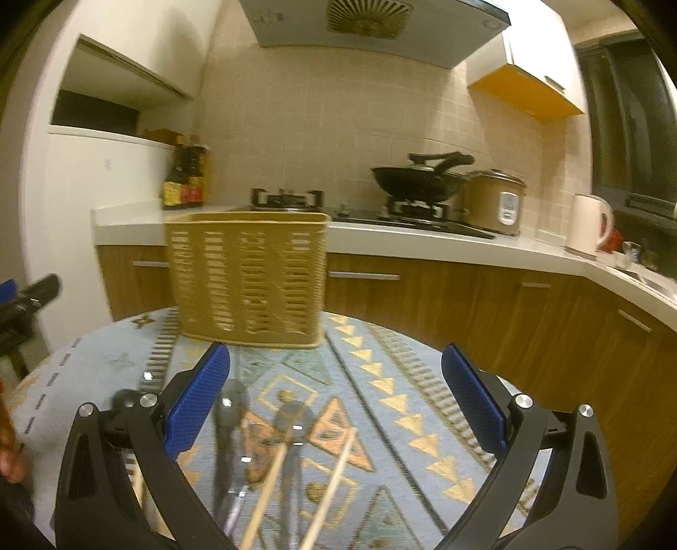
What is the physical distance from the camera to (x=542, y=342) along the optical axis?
2.161ft

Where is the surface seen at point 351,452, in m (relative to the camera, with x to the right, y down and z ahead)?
(0.011, 0.137, 0.170)

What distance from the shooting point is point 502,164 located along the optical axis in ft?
3.367

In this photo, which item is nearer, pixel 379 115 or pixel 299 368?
pixel 299 368

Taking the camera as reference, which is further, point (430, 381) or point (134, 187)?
point (134, 187)

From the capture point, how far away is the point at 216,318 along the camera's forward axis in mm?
281

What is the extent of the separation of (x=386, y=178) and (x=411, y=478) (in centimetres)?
77.2

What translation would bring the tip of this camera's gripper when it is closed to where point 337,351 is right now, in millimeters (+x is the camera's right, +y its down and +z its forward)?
(-2, 52, 168)

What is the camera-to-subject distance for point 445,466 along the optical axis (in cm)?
15.1

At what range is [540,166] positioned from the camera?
102.6 centimetres

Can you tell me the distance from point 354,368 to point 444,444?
0.129 m

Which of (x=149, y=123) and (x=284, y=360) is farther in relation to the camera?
(x=149, y=123)

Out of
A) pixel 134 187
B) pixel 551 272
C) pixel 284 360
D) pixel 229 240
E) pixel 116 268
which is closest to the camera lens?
pixel 229 240

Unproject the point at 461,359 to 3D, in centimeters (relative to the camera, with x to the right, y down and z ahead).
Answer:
(4.8, 3.2, 8.9)

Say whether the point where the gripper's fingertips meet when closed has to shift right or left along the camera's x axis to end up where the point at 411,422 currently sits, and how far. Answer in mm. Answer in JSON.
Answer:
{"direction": "right", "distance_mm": 64}

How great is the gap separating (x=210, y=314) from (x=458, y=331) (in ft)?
1.907

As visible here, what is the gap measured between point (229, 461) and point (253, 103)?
1.195 m

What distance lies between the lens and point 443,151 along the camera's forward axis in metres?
1.009

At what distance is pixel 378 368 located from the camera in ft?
0.889

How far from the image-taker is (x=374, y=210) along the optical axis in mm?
1076

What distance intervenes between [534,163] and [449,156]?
1015 millimetres

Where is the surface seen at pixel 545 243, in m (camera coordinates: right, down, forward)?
(0.906, -0.145, 0.864)

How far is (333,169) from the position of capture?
1019mm

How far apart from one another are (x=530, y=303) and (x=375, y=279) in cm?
48.8

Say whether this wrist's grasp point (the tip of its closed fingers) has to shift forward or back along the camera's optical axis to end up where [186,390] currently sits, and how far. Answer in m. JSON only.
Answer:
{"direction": "back", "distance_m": 0.059}

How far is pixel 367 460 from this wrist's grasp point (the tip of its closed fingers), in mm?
111

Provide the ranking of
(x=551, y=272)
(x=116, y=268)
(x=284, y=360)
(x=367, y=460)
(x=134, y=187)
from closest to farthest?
(x=367, y=460) < (x=284, y=360) < (x=116, y=268) < (x=551, y=272) < (x=134, y=187)
